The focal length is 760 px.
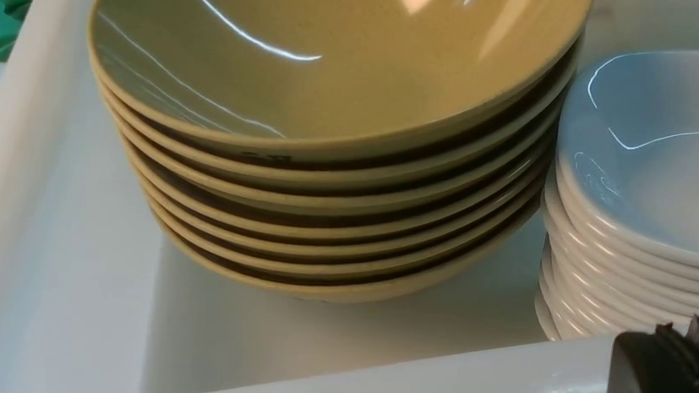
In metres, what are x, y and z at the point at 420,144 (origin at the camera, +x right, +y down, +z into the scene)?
(0.026, -0.019, 0.279)

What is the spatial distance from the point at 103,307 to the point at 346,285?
0.13m

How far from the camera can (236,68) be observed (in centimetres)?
40.0

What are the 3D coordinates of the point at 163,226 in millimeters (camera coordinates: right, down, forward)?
(-87, 14, 361)

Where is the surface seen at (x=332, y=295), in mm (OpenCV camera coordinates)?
(-7, 43, 329)

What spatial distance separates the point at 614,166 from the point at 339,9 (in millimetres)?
184

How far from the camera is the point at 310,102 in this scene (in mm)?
405

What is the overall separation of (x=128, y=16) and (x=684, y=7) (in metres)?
0.34

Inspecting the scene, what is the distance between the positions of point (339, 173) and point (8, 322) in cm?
13.9

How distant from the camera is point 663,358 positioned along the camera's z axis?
101mm

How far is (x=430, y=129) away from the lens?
269 mm

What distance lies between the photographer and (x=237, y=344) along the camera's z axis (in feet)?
1.37

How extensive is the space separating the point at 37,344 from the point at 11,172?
0.07m

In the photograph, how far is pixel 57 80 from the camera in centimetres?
37.5

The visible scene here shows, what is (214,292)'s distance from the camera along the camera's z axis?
17.52 inches

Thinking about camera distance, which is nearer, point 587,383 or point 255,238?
point 587,383

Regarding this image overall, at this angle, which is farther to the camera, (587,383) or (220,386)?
(220,386)

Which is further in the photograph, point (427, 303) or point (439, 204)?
point (427, 303)

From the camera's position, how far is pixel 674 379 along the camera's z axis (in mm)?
96

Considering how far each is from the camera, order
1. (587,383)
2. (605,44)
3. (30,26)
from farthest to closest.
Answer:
(605,44) → (30,26) → (587,383)

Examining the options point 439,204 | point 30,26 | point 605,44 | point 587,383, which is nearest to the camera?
point 587,383

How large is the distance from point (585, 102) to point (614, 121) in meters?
0.01

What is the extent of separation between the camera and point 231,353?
0.41m
